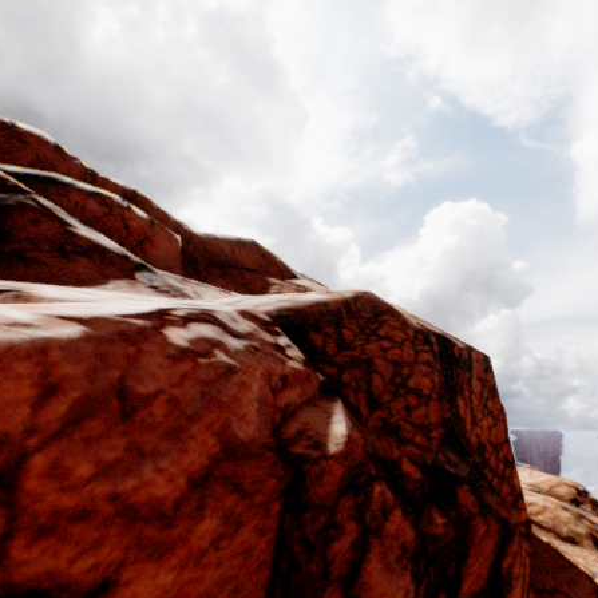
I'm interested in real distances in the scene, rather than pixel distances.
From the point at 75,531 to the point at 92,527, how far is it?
129 mm

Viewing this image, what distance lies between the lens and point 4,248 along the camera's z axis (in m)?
10.8

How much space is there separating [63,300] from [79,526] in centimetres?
521

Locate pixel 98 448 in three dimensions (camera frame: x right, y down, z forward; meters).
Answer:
(-1.69, 1.29, 3.72)

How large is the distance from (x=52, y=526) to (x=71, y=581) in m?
0.53

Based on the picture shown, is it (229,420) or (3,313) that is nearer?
(3,313)

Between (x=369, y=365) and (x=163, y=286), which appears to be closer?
(x=369, y=365)

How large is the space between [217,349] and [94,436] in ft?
6.05

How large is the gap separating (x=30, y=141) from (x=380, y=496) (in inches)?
770

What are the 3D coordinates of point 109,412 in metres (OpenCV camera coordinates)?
(-1.65, 1.02, 3.85)

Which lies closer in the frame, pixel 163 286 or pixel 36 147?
pixel 163 286

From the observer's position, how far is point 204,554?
4123 millimetres

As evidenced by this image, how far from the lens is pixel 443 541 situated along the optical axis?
5.68m

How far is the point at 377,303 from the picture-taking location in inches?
372

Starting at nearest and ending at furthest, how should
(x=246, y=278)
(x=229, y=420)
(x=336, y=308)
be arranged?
(x=229, y=420)
(x=336, y=308)
(x=246, y=278)

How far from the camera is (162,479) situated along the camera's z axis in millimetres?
4158

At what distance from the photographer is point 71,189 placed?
1577 centimetres

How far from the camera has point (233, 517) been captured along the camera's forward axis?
14.3ft

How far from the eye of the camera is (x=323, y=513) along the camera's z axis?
4968 mm

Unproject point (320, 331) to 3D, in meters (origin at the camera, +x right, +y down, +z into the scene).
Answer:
(0.44, 0.65, 8.16)

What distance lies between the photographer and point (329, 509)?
5024 millimetres

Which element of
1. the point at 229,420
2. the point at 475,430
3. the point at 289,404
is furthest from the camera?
the point at 475,430

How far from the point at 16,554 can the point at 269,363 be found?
11.1 feet
